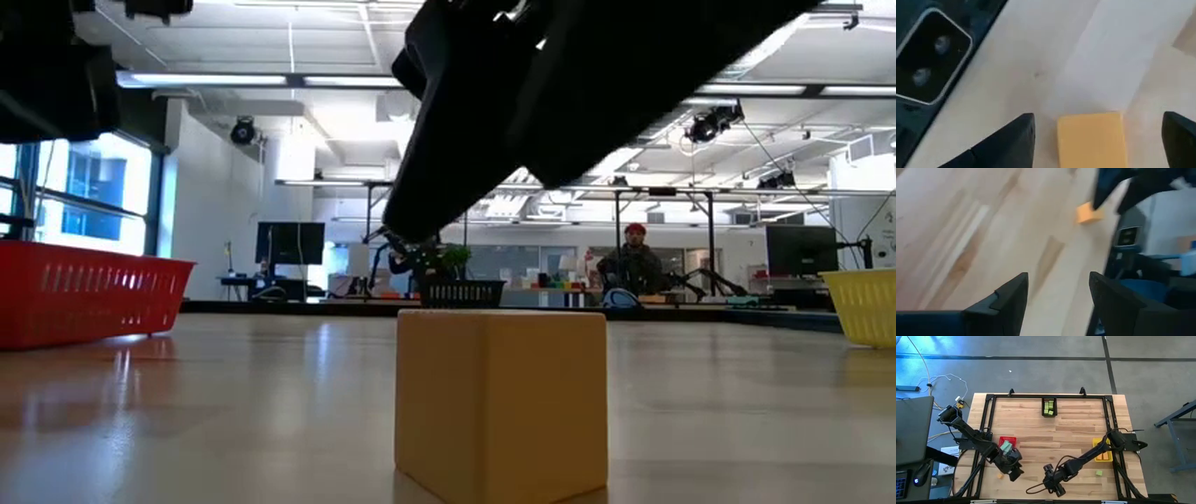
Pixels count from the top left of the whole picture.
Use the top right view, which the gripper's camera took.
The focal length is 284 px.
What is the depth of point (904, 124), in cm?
15.7
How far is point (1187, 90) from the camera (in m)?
0.161
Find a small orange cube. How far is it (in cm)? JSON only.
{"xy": [1092, 147], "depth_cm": 12.7}
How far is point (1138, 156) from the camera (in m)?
0.155
